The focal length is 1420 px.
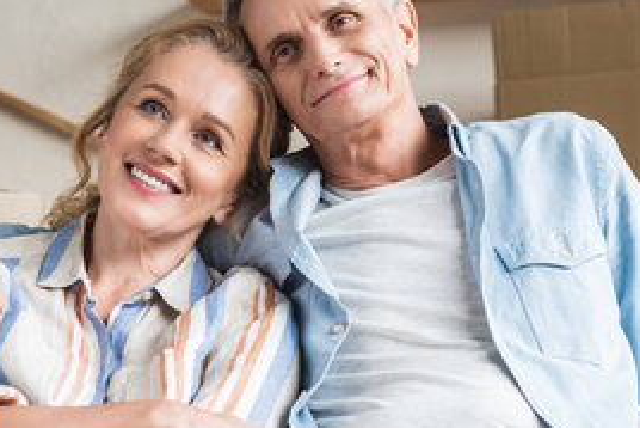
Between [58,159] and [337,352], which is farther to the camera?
[58,159]

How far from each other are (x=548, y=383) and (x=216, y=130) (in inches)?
15.6

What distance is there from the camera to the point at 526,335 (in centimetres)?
131

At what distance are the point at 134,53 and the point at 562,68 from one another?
3.92 ft

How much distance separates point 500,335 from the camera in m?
1.30

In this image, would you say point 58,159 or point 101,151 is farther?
point 58,159

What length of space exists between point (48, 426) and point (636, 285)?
1.85 feet

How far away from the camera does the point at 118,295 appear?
1360mm

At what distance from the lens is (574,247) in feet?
4.43

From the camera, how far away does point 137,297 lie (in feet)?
4.39

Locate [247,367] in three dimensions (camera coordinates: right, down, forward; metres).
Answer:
(-0.07, 0.14, 1.28)

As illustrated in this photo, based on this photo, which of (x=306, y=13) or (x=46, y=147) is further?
(x=46, y=147)

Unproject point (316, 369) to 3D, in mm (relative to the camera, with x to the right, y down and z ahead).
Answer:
(-3, 146, 1333)

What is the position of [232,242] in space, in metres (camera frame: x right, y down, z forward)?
(-0.09, 0.03, 1.45)

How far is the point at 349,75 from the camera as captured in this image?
142cm

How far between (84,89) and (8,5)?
9.8 inches

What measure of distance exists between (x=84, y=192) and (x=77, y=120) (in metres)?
1.45

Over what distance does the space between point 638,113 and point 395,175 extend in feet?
3.39

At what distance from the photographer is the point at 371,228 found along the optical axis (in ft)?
4.64

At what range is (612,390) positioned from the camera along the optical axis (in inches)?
50.8

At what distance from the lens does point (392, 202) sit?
1.43m
